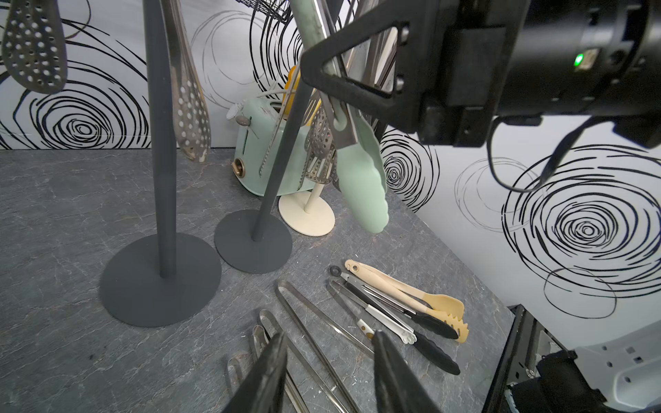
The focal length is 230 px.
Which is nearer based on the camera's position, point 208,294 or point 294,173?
point 208,294

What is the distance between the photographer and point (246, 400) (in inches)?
2.38

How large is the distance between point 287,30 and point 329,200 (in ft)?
1.266

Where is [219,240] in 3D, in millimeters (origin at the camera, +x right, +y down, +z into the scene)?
(-188, 51, 398)

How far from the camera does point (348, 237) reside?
1.797 ft

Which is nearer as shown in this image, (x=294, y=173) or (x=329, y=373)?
(x=329, y=373)

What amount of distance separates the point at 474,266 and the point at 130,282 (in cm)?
81.8

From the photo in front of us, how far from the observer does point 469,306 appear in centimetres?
55.3

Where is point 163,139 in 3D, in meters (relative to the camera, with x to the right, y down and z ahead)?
(-0.146, -0.058, 0.204)

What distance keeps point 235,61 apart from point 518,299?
3.026 ft

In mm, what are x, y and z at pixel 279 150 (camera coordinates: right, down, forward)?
(-68, -77, 322)

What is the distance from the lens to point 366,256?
1.738 ft

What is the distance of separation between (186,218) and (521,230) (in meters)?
0.788

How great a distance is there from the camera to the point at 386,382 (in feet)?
0.239

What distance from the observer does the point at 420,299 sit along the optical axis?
1.631ft

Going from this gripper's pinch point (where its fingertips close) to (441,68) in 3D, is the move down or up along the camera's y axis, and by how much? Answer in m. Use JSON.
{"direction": "up", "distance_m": 0.114}

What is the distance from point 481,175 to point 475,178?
0.018m

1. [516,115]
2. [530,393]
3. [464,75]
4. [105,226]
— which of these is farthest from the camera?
[530,393]

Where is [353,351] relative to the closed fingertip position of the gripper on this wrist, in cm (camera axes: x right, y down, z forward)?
(4.0, 16.2, 27.2)

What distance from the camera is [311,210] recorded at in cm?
53.9

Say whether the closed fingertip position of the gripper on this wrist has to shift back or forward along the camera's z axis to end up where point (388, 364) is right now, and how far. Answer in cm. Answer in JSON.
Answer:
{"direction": "back", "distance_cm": 2.2}

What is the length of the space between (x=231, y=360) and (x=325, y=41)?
337 mm

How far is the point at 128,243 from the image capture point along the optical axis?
337mm

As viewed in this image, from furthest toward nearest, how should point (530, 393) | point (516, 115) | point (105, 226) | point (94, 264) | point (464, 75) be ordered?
point (530, 393)
point (105, 226)
point (94, 264)
point (516, 115)
point (464, 75)

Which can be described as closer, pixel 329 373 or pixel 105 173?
pixel 329 373

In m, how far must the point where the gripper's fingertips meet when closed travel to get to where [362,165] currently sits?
0.116

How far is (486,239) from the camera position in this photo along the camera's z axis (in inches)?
26.48
